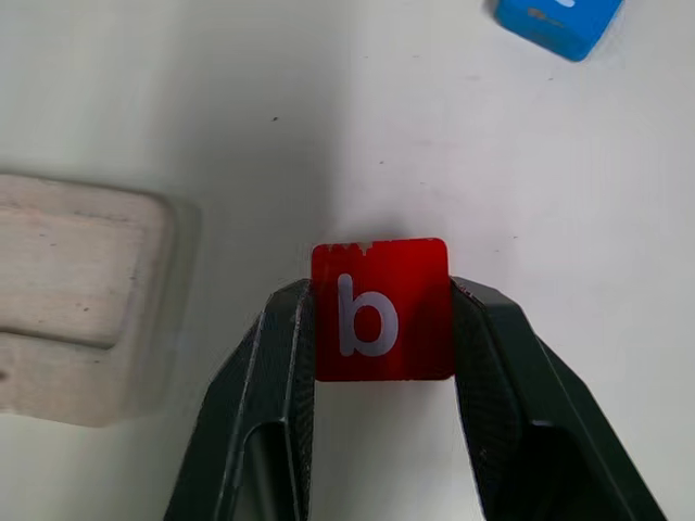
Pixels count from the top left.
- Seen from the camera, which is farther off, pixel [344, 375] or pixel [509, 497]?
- Pixel [344, 375]
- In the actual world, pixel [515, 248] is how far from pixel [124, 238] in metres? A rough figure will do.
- 0.12 metres
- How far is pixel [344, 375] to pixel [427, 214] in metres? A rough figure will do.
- 0.06 metres
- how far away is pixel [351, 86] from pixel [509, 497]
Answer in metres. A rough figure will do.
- 0.13 metres
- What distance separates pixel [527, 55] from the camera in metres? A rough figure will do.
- 0.14 metres
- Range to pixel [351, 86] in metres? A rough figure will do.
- 0.14 metres
